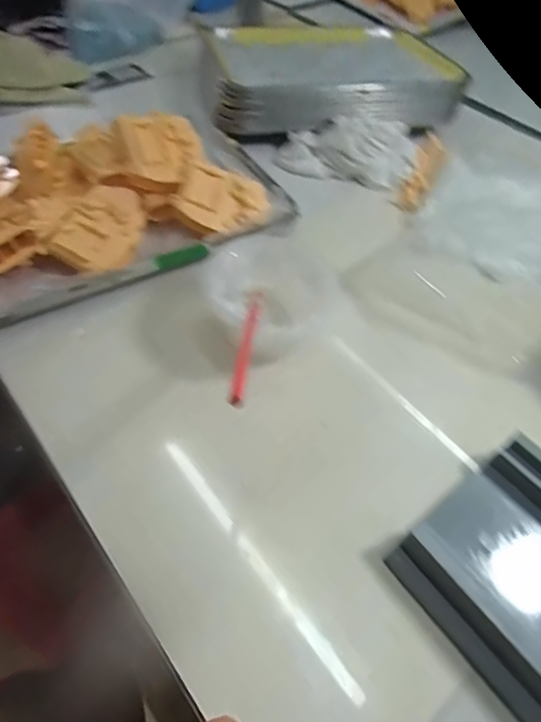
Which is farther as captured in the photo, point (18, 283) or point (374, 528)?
point (18, 283)

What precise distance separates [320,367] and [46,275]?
276 millimetres

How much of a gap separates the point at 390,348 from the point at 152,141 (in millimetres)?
319

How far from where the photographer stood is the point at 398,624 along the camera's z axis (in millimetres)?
293

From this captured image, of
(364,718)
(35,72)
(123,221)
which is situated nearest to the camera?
(364,718)

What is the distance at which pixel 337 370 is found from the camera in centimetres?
40.9

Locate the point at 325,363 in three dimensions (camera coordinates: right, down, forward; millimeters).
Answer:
(50, 2, 410)

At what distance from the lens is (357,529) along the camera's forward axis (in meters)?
0.333

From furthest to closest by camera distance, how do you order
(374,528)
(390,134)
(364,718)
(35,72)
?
(35,72) > (390,134) > (374,528) > (364,718)

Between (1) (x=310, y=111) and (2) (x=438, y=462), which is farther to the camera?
(1) (x=310, y=111)

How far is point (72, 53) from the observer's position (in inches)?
29.29

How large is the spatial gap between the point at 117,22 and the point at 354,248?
0.620 metres

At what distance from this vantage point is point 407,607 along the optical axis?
30.0cm

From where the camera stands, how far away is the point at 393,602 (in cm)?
30.2

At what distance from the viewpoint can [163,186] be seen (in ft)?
1.574

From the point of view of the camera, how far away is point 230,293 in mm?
417

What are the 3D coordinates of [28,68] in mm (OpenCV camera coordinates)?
(-364, -440, 685)

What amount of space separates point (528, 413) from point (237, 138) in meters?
0.493

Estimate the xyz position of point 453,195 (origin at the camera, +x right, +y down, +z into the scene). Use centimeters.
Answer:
(19.7, -17.9, 49.1)

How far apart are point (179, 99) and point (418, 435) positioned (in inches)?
26.34

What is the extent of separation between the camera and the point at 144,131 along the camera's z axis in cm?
45.5

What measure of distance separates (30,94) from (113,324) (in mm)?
469

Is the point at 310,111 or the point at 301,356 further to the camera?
the point at 310,111
